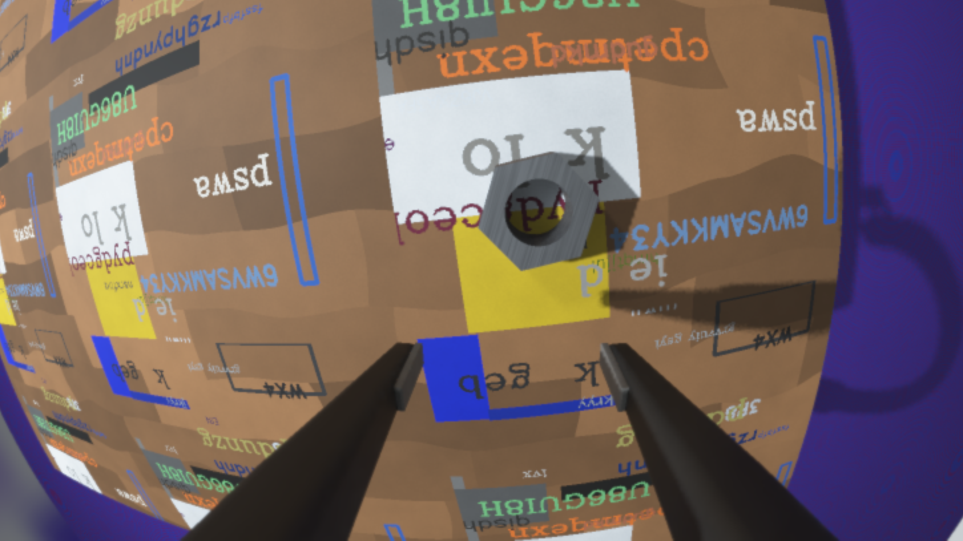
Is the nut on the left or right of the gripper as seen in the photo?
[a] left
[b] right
[b] right
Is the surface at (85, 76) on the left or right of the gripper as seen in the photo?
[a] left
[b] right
[a] left
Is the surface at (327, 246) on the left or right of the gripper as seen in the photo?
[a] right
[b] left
[b] left
